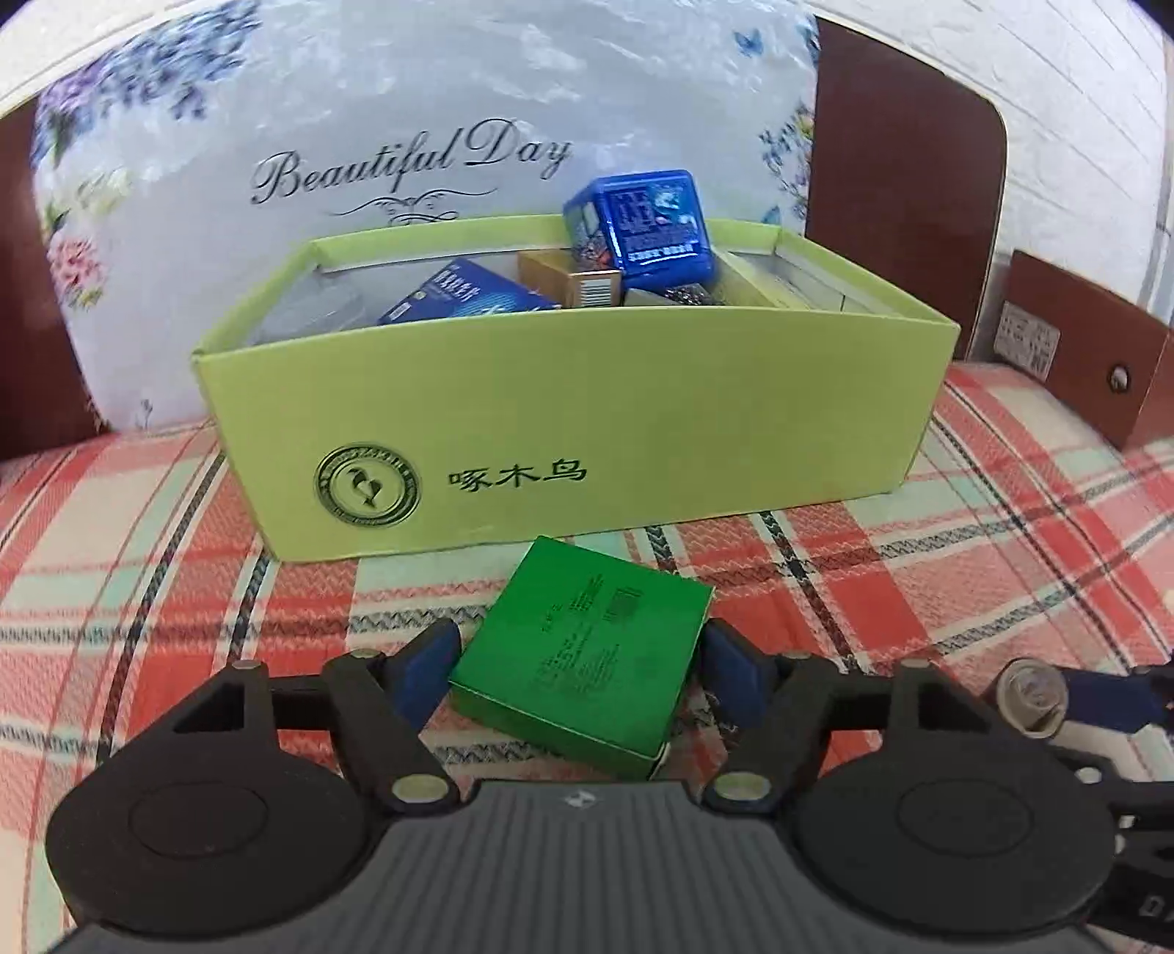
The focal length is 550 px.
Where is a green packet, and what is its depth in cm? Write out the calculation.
Pixel: (577, 664)
Edges: (481, 627), (682, 686)
Size in pixels = √((682 - 481)² + (686 - 627)²) = 209 px
Real size ≈ 5.5 cm
Depth = focal length × real size / size in pixels = 550 × 5.5 / 209 = 14.5 cm
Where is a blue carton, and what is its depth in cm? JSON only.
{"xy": [642, 223], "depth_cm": 22.2}
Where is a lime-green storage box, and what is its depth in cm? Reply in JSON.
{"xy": [425, 435], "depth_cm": 16.1}
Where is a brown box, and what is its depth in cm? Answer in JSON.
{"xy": [552, 273], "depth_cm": 22.9}
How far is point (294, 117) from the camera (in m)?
0.202
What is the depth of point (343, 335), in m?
0.136
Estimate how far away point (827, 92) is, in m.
0.244
